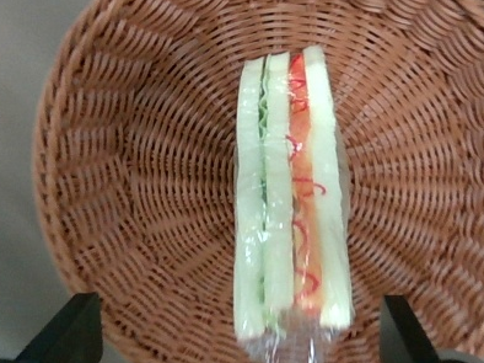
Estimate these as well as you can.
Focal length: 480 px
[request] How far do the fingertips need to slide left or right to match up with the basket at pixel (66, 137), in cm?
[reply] 10.9 cm to the left or so.
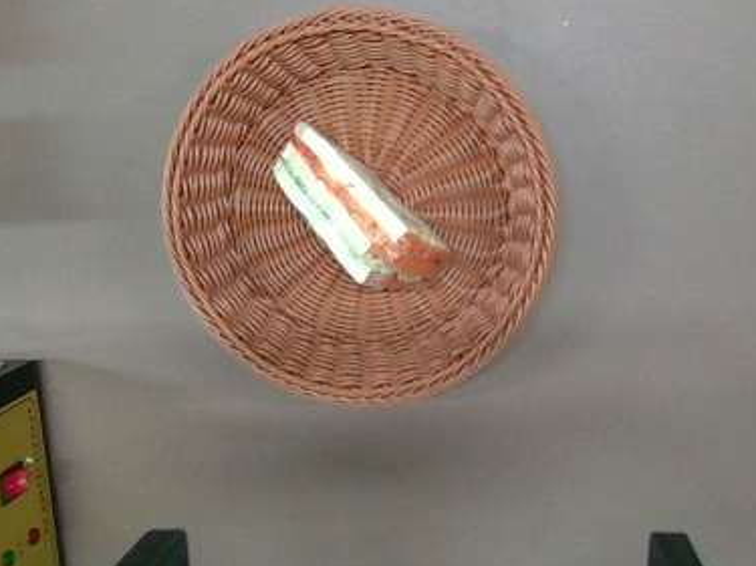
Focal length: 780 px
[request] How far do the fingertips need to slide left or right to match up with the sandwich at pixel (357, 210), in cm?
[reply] 7.0 cm to the left or so.
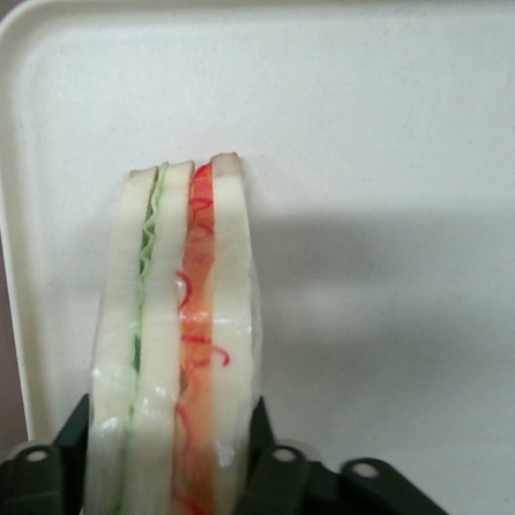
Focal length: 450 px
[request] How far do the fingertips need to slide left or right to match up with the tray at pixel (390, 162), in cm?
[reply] 8.8 cm to the right or so.
